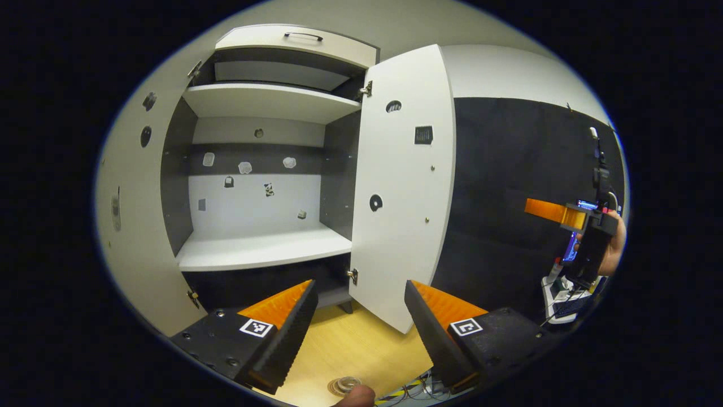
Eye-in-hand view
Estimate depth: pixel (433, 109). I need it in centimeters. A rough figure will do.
25
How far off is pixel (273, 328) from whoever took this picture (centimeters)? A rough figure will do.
7
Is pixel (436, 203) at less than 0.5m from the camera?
yes
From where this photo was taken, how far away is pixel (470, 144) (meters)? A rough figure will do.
0.97
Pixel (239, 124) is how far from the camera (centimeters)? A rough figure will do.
44
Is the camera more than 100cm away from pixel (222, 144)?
no
